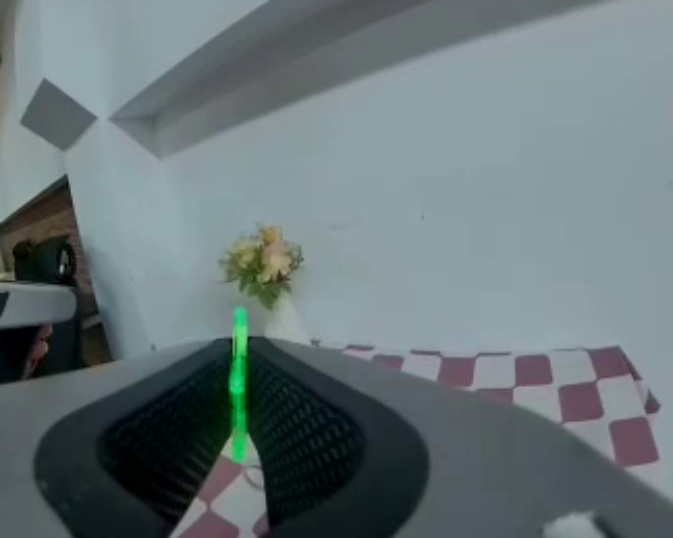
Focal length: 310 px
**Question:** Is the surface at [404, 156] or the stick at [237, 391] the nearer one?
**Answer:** The stick at [237, 391] is nearer.

